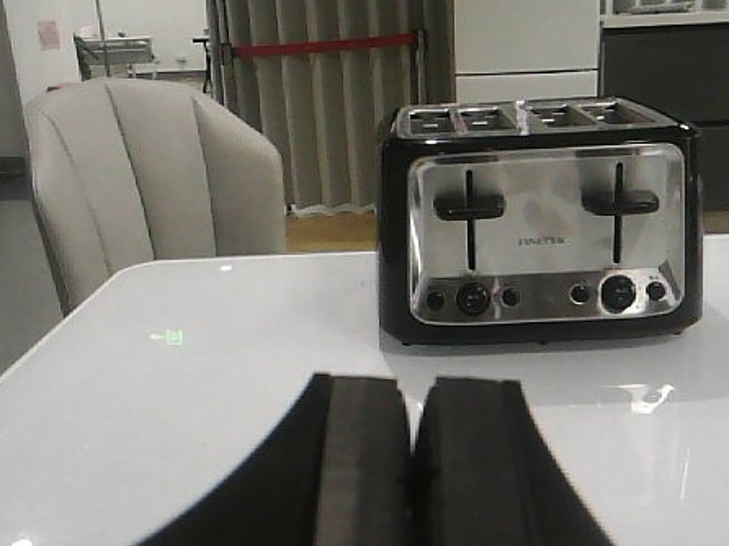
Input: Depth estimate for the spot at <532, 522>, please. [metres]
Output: 0.081 m.
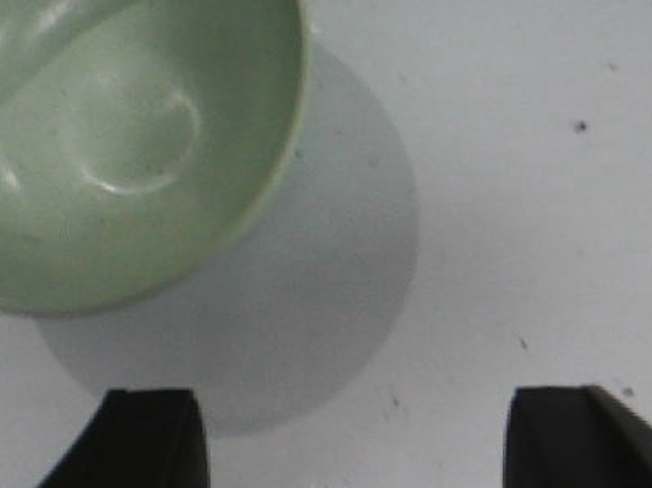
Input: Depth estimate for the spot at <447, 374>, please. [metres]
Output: 0.250 m.
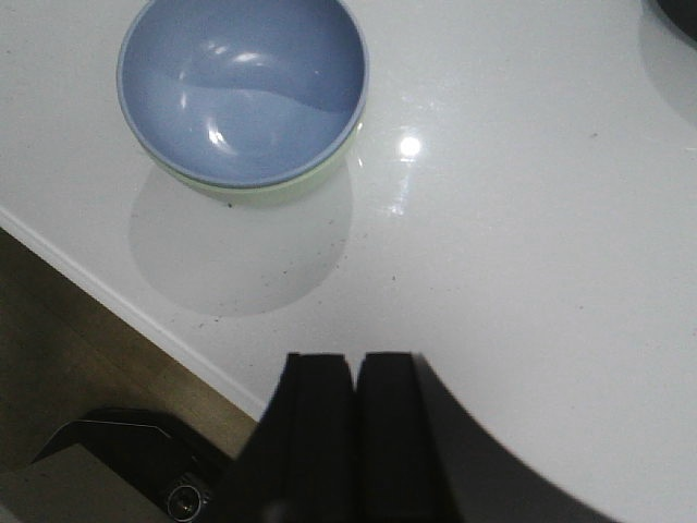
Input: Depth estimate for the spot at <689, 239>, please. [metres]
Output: 0.333 m.
